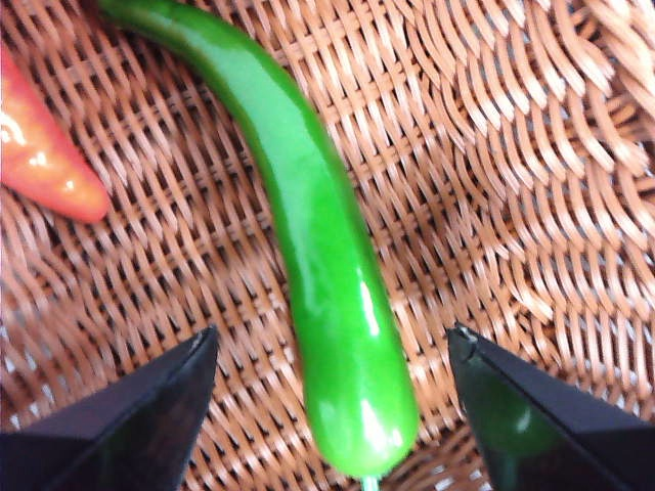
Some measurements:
Question: what in-plane offset gets the end effector aligned with the pepper at (328,306) in the wrist cam view
Answer: 0.1 in to the left / 0.5 in up

